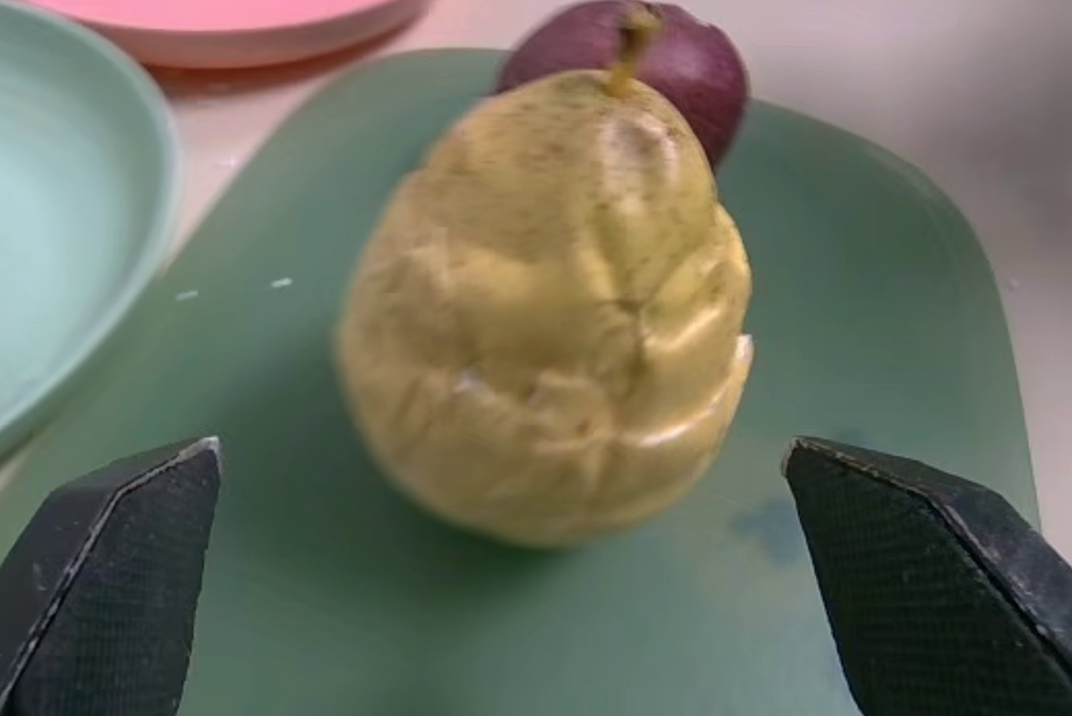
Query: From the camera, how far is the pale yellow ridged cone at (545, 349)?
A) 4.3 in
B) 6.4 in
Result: A
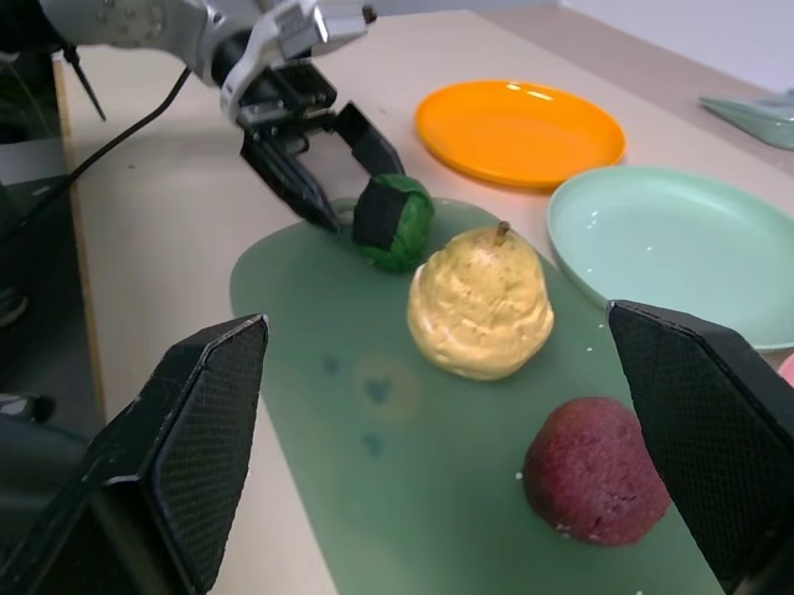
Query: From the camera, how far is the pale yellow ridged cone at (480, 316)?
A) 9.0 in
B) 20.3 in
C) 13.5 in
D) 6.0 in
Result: A
